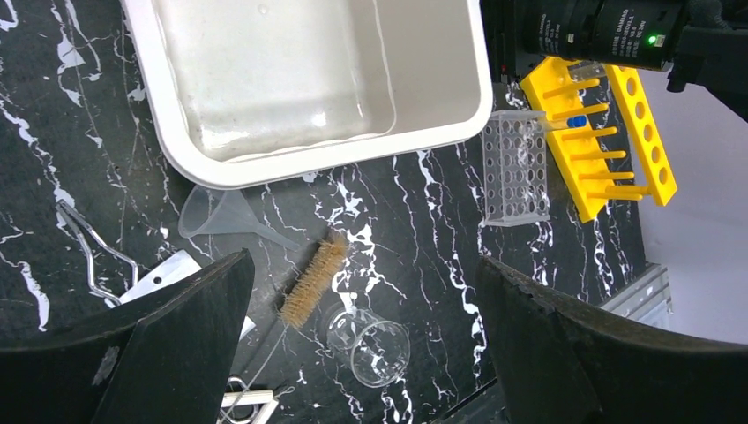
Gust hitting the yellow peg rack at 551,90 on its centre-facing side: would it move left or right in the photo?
right
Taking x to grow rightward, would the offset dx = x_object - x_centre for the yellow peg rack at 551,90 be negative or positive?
positive
